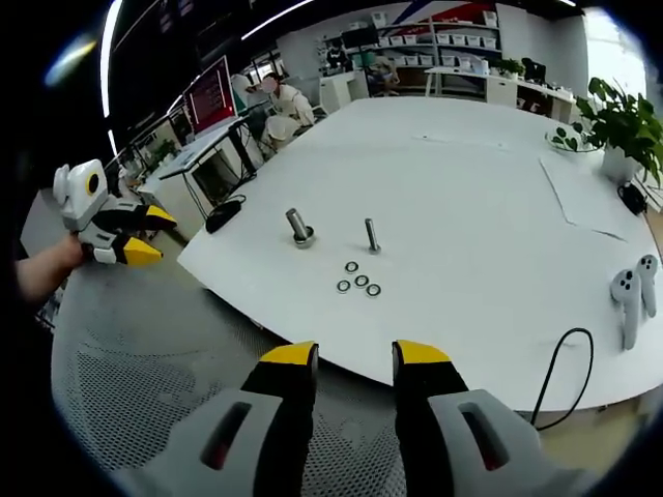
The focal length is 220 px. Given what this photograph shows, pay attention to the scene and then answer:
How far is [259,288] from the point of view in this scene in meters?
0.324

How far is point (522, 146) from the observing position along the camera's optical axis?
43.3 cm

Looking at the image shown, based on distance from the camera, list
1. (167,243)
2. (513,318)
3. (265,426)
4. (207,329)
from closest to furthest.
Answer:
(265,426) → (513,318) → (207,329) → (167,243)

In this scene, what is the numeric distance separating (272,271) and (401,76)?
5745 mm

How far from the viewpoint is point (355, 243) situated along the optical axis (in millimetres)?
337

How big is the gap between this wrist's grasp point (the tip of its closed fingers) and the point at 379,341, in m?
0.119

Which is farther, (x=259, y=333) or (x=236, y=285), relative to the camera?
(x=236, y=285)

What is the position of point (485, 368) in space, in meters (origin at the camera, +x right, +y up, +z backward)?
(0.150, -0.132, -0.176)

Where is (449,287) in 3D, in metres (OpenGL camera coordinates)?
(0.128, -0.051, -0.252)

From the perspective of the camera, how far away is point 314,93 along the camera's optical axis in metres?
2.225

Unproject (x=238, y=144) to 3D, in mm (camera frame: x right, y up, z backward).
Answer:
(-460, 434, -773)

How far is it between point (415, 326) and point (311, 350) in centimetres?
17.2

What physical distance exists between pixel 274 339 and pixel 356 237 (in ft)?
0.647

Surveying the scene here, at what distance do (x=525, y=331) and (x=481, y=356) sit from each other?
0.069 m

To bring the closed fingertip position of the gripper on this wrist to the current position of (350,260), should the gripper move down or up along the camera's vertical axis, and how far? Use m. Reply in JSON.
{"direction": "up", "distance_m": 0.036}

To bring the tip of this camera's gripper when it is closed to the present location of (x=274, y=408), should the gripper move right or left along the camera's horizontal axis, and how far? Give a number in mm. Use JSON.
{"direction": "left", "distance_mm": 35}

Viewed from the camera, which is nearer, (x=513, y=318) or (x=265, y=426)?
(x=265, y=426)

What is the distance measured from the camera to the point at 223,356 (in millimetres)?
261

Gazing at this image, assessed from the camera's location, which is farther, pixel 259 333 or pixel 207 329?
pixel 207 329

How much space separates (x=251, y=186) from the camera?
57.6 cm

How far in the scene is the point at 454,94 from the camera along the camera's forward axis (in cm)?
356.0

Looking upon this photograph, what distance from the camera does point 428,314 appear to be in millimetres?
238

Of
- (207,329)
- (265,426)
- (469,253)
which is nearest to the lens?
(265,426)

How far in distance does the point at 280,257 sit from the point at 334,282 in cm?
11.5

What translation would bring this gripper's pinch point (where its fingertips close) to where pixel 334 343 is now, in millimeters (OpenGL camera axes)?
(-27, -59, -115)

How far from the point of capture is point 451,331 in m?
0.216

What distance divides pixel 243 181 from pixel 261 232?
308 millimetres
